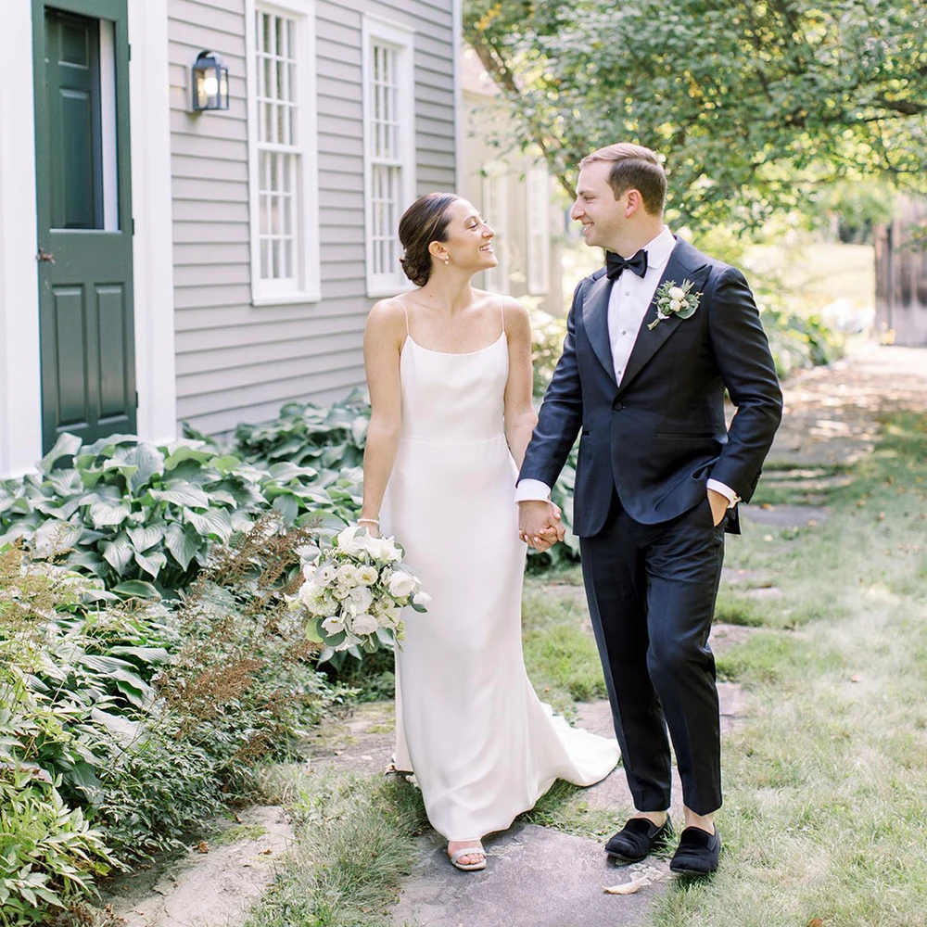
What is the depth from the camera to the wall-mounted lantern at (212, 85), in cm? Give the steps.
Edges: (207, 50), (209, 110)
True size across the line of sight ≈ 37.5 cm
Size in pixels = √((209 − 207)² + (110 − 50)²) = 60 px
Focal length ≈ 1260 px
Depth = focal length × true size ÷ size in pixels = 1260 × 37.5 ÷ 60 = 787.5 cm
